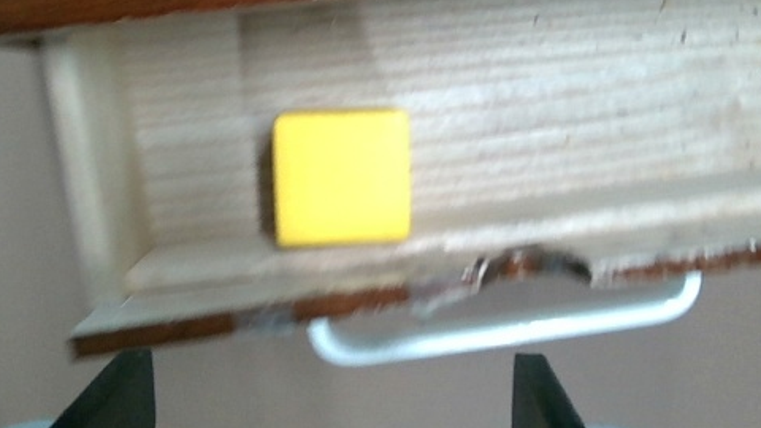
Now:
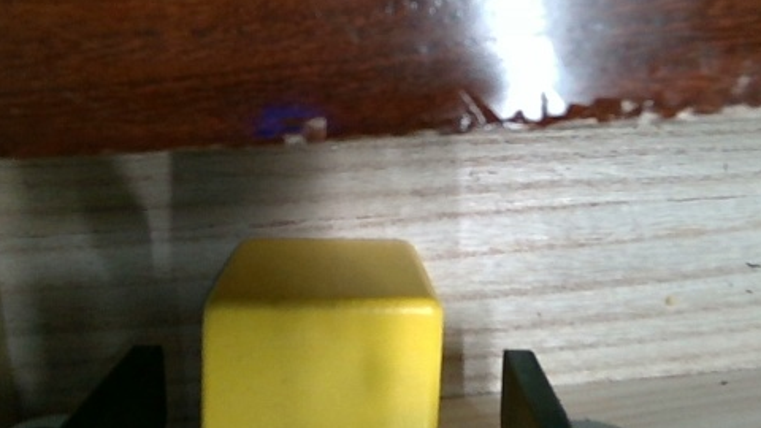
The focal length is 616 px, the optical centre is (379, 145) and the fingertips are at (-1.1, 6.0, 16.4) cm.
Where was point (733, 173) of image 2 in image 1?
[603, 51]
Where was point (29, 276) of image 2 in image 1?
[157, 141]
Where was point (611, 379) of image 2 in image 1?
[533, 196]
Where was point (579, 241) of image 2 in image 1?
[504, 102]
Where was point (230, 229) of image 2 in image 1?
[280, 105]
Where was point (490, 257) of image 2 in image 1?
[446, 116]
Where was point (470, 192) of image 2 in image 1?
[430, 73]
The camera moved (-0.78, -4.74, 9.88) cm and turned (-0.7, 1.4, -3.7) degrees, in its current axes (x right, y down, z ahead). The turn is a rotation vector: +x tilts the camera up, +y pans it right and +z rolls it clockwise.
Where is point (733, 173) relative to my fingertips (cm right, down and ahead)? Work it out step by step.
Match in image 1: (603, 51)
Lens distortion: small
Without the rotation = (603, 51) rotated by (0.7, -1.4, 3.7) degrees = (592, 58)
Parallax in x = 592 - 733 = -141 px
Pixels from centre = 592 - 379 = 213 px
Depth = (focal length * move right - pixels from centre * move ahead) / parallax = (616 * (-0.78) - 213 * 9.88) / (-141) = (-480.48 - 2104.44) / (-141) = -2584.92 / (-141) = 18.3 cm
Right of the camera = (x - centre x) * depth / focal length = (733 - 379) * 18.3 / 616 = 10.5 cm
Down from the camera = (y - centre y) * depth / focal length = (173 - 145) * 18.3 / 616 = 0.8 cm
From the fingertips = (right, down, depth) - fingertips = (10.5, 0.8, 18.3) - (-1.1, 6.0, 16.4) = (11.6, -5.2, 1.9) cm
Would closing now pinch that exact spot? no
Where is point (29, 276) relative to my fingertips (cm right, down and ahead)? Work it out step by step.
Match in image 1: (157, 141)
Lens distortion: small
Without the rotation = (157, 141) rotated by (0.7, -1.4, 3.7) degrees = (141, 118)
Parallax in y = 118 - 276 = -158 px
Pixels from centre = 118 - 145 = -27 px
Depth = (focal length * move down - pixels from centre * move ahead) / parallax = (616 * (-4.74) - (-27) * 9.88) / (-158) = (-2919.84 - (-266.76)) / (-158) = -2653.08 / (-158) = 16.8 cm
Right of the camera ≈ -9.7 cm
Down from the camera ≈ 3.6 cm
From the fingertips = (right, down, depth) - fingertips = (-9.7, 3.6, 16.8) - (-1.1, 6.0, 16.4) = (-8.6, -2.4, 0.4) cm
Would closing now pinch that exact spot? no
